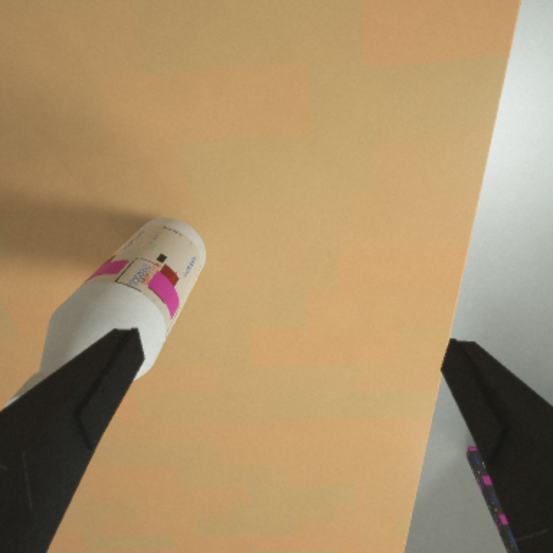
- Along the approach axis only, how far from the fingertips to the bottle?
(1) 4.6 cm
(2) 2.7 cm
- 1
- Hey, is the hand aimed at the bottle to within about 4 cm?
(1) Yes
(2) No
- 2
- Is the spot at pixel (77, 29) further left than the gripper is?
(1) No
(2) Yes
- 2
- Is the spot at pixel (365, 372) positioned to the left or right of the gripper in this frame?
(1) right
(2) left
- 1
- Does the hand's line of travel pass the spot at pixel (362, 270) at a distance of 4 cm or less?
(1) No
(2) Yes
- 1
